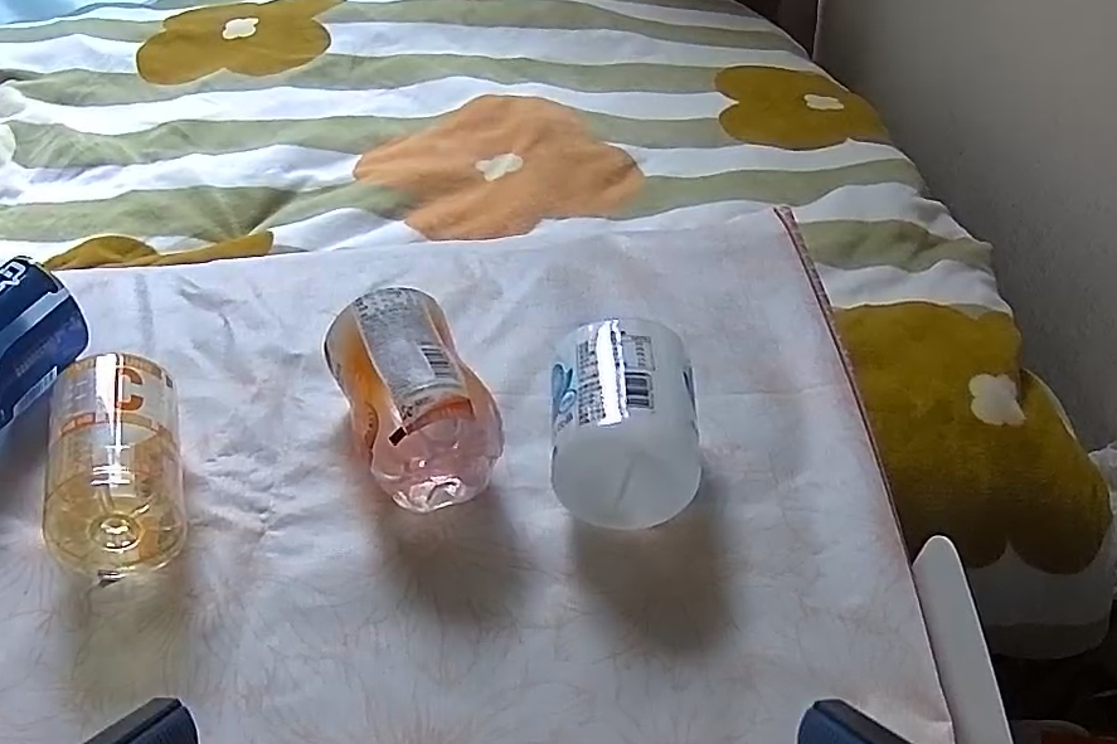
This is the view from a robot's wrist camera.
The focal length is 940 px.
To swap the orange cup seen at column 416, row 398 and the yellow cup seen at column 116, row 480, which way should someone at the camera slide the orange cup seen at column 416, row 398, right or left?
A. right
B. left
B.
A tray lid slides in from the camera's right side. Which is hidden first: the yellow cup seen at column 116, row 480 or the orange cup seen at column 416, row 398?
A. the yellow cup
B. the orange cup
B.
